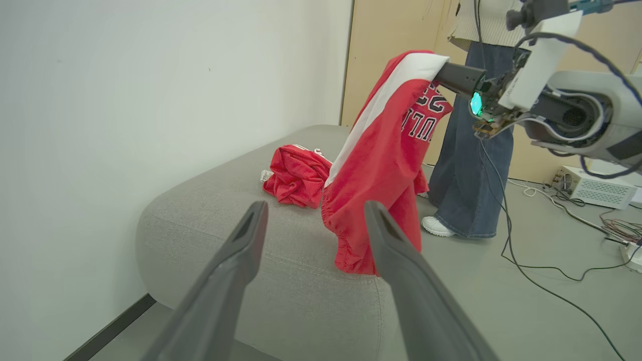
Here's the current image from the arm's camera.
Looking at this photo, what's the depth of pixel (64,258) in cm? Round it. It's roughly 42 cm from the lens.
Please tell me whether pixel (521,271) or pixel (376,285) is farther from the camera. Looks like pixel (521,271).
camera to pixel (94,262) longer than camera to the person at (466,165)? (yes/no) No.
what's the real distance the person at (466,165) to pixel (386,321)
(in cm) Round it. Roughly 68 cm in a straight line.
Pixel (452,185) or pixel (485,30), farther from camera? Looks like pixel (452,185).
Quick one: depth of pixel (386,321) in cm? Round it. 39 cm or so.
